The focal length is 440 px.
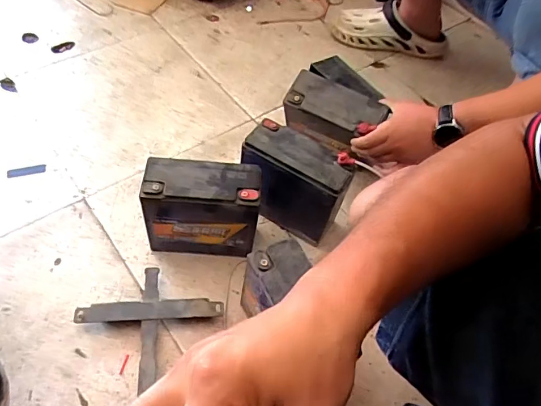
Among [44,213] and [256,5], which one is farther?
[256,5]

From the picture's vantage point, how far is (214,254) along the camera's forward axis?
0.783 metres

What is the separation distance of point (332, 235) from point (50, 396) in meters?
0.527

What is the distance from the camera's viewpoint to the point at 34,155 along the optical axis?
0.857 metres

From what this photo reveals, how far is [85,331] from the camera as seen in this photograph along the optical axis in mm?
673

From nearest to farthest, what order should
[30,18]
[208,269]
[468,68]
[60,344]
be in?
[60,344]
[208,269]
[30,18]
[468,68]

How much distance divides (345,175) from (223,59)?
1.838 ft

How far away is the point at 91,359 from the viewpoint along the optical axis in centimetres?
65.2

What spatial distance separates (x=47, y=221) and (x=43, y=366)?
10.29 inches

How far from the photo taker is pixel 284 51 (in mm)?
1148

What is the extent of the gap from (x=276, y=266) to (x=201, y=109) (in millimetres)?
528

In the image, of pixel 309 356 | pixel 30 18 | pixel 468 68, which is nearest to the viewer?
pixel 309 356

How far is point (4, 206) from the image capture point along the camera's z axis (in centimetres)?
78.6

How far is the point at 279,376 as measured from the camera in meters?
0.214

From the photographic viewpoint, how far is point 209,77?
1056 mm

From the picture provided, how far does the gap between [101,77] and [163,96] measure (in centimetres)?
16.2

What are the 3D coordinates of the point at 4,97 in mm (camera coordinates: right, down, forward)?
(-589, -234, 945)

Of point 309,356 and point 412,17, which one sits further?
point 412,17

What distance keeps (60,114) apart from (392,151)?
2.258 ft

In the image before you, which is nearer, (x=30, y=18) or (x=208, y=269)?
(x=208, y=269)

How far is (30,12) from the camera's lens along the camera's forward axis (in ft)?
3.632

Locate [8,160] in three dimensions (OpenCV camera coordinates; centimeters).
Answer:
(-51.6, -8.3, 83.9)

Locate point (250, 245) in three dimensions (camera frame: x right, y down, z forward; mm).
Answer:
(-35, 72, 751)
